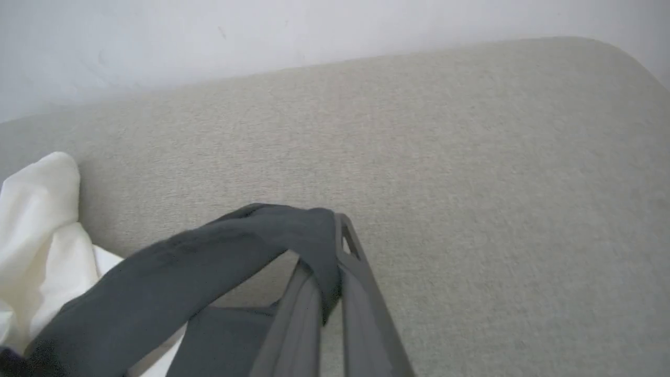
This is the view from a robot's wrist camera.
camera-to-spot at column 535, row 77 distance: 29.6 centimeters
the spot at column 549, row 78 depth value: 29.4 centimeters
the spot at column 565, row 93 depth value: 27.7 centimeters
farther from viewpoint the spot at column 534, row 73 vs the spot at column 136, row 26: The spot at column 136, row 26
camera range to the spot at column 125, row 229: 23.6 centimeters
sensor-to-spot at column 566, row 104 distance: 26.8 centimeters
